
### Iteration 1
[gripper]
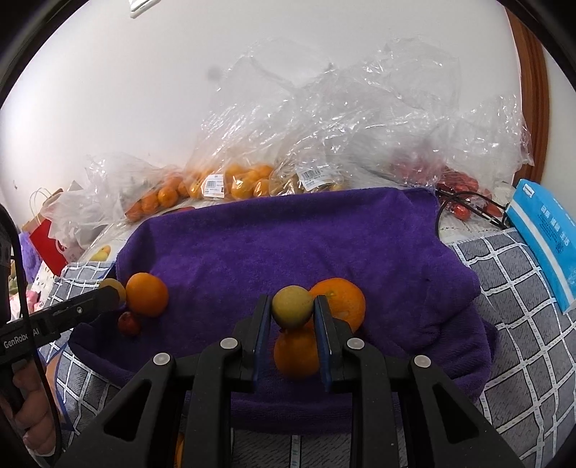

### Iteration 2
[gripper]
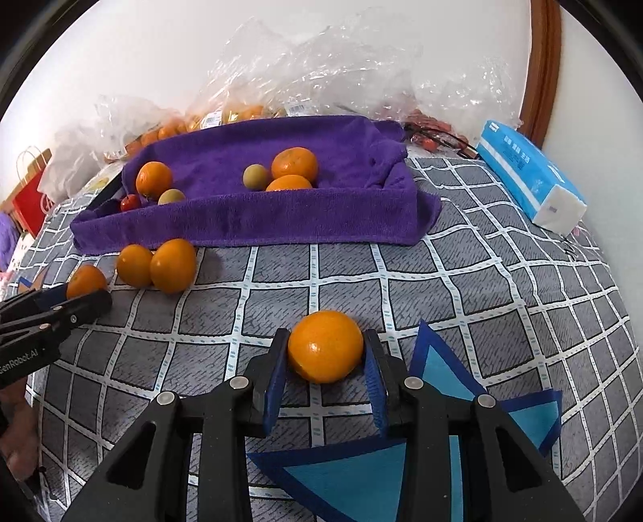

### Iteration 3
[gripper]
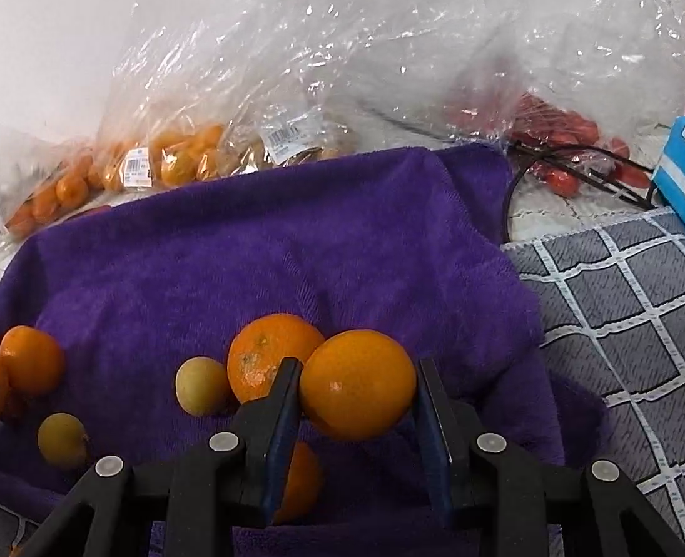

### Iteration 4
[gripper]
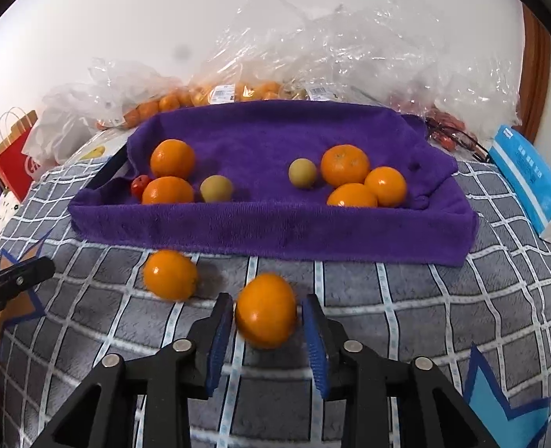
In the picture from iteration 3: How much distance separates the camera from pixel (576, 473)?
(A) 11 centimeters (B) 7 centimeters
B

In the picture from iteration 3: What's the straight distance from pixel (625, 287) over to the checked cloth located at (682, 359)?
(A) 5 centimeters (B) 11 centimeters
A

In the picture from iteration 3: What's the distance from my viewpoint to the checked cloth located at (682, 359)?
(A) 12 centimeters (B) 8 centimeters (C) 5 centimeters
A

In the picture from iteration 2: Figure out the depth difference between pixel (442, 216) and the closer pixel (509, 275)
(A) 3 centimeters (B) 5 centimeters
B

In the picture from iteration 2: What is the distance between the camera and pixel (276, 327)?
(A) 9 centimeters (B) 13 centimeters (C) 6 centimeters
B

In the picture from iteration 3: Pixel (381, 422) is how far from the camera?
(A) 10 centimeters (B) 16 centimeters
A

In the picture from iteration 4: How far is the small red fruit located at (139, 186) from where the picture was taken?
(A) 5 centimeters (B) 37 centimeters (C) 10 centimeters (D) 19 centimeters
D

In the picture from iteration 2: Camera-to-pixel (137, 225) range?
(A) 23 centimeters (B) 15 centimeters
B

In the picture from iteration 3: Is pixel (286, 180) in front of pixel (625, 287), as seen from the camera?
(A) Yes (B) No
B

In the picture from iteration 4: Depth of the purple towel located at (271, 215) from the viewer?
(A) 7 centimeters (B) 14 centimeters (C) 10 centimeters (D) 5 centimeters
B

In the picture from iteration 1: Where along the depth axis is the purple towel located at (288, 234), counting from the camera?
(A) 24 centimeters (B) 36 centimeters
A

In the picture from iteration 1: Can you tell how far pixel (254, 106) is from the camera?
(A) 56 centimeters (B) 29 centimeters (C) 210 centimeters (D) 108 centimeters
B

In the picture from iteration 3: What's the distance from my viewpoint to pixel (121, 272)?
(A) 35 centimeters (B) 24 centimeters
B

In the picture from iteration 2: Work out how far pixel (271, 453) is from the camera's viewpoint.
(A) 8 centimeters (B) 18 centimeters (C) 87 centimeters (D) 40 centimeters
A

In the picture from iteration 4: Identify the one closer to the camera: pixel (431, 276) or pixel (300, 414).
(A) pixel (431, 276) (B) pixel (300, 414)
B

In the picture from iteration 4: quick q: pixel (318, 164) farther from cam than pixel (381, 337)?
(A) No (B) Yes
B

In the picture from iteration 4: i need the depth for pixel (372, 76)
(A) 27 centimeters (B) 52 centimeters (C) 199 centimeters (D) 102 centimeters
A

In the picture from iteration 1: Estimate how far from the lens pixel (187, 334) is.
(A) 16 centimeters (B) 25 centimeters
A

